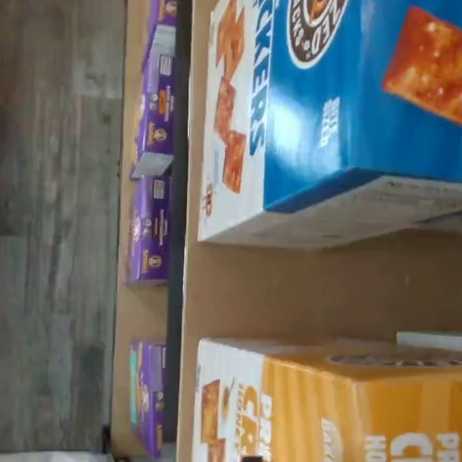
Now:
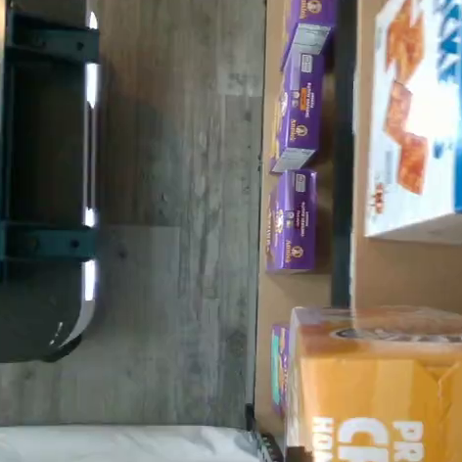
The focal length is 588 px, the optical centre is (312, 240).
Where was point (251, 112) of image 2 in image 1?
[110, 114]
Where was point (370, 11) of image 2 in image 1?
[206, 7]
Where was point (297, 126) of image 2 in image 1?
[155, 130]
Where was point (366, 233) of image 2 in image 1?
[199, 237]
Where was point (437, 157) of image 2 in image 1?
[251, 154]
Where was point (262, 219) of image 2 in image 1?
[122, 228]
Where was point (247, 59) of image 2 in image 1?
[106, 59]
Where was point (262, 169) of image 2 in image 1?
[122, 175]
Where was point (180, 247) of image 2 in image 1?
[27, 258]
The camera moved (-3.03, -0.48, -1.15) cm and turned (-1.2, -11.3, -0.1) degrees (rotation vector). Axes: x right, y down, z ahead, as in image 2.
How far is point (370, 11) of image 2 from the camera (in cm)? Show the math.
Same point in image 1: (206, 7)
Lens distortion: small
Without the rotation = (206, 7) rotated by (1.2, 11.3, 0.1) degrees = (323, -4)
Parallax in x = 323 − 370 = -47 px
Pixels from centre = 323 − 312 = 11 px
Depth = (focal length × move right − pixels from centre × move ahead) / parallax = (588 × (-3.03) − 11 × (-1.15)) / (-47) = (-1781.64 − (-12.65)) / (-47) = -1768.99 / (-47) = 37.6 cm
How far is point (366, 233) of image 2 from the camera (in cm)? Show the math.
Same point in image 1: (199, 237)
Lens distortion: small
Without the rotation = (199, 237) rotated by (1.2, 11.3, 0.1) degrees = (316, 225)
Parallax in x = 316 − 366 = -50 px
Pixels from centre = 316 − 312 = 4 px
Depth = (focal length × move right − pixels from centre × move ahead) / parallax = (588 × (-3.03) − 4 × (-1.15)) / (-50) = (-1781.64 − (-4.6)) / (-50) = -1777.04 / (-50) = 35.5 cm
